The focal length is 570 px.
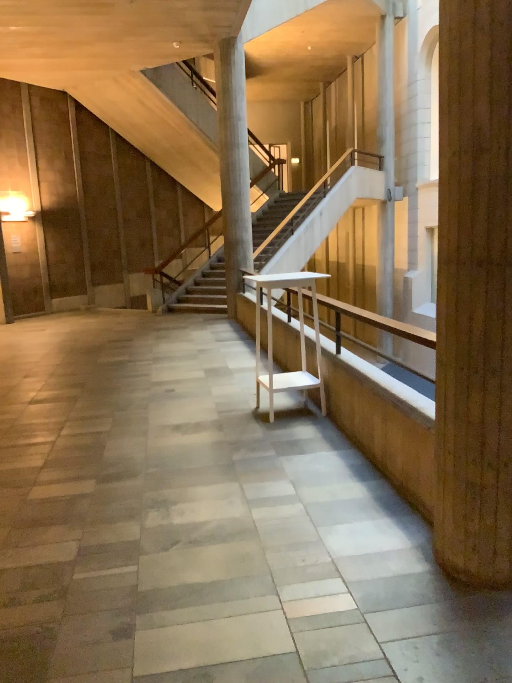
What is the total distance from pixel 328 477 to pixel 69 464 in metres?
1.78

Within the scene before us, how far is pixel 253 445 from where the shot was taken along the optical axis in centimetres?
414

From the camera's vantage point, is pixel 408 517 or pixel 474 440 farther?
pixel 408 517

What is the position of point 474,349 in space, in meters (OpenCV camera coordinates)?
(0.88, 0.06, 2.28)

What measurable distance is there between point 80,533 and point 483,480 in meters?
2.01

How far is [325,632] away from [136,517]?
4.36 feet

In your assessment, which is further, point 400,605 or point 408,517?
point 408,517

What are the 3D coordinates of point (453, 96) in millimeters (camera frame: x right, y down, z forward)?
(771, -924, 2215)

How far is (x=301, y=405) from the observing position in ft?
15.9

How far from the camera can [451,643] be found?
6.95 ft

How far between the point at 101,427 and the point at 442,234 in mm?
3319

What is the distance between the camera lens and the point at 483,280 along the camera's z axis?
7.31 ft

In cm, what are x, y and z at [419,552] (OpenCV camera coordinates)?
(78, 104, 271)

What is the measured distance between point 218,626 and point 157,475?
1.54 meters

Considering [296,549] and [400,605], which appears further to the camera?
[296,549]

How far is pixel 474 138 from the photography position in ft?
7.08

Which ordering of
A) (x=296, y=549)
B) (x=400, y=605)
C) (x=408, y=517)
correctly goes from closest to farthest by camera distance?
(x=400, y=605) → (x=296, y=549) → (x=408, y=517)

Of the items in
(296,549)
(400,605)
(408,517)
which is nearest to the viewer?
(400,605)

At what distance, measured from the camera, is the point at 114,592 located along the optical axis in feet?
8.16

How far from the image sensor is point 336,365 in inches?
182

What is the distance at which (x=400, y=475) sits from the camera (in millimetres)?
3340

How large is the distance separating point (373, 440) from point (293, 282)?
1.52 meters

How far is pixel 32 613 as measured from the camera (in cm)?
237
